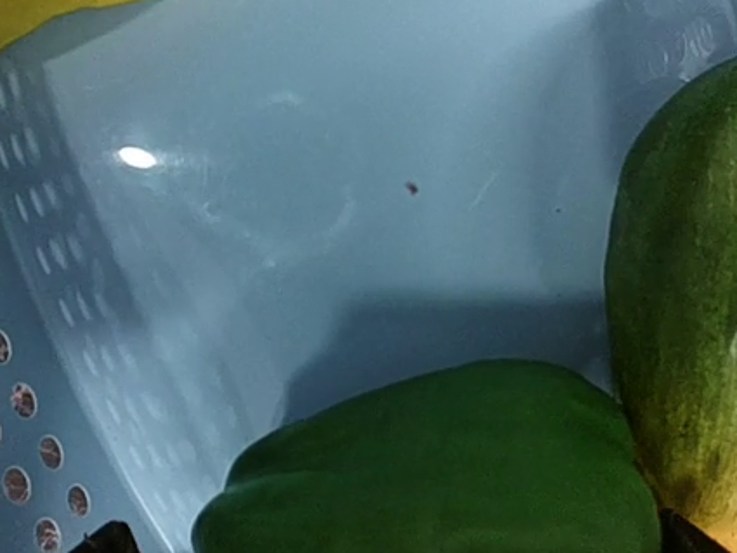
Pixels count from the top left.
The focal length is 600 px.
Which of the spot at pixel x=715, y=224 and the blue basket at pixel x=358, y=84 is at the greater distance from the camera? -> the blue basket at pixel x=358, y=84
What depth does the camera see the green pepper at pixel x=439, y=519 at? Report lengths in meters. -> approx. 0.083 meters
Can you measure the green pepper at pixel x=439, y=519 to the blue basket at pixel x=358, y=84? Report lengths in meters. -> approx. 0.089 meters
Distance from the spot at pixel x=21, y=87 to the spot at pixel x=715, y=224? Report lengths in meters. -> approx. 0.157 meters
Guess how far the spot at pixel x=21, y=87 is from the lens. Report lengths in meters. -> approx. 0.129 meters
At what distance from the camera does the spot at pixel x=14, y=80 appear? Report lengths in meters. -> approx. 0.128 meters
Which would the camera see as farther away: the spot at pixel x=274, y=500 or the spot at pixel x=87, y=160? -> the spot at pixel x=87, y=160
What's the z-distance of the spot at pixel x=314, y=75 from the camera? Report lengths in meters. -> approx. 0.125 meters
